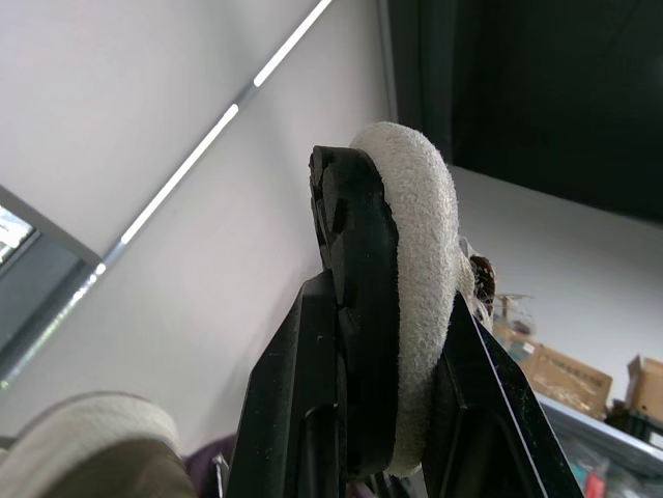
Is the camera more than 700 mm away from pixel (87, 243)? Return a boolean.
True
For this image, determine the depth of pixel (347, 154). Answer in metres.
Around 0.085 m.
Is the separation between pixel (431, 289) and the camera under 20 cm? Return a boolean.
True
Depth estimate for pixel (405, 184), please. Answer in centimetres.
Around 7.3 cm.
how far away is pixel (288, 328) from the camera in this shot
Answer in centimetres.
Around 7.2 cm.
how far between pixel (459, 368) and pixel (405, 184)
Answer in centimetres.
Around 3.2 cm.
